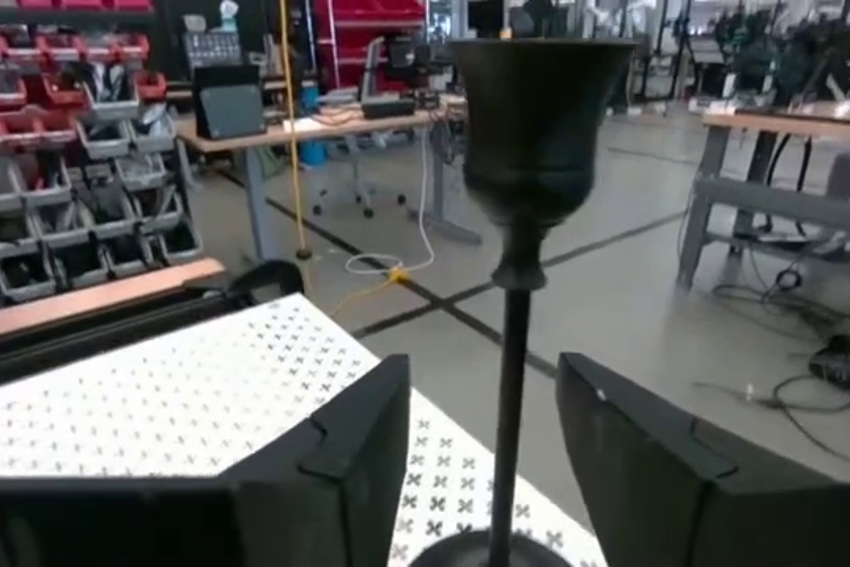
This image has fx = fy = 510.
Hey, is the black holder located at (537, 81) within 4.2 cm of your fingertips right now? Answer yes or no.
No.
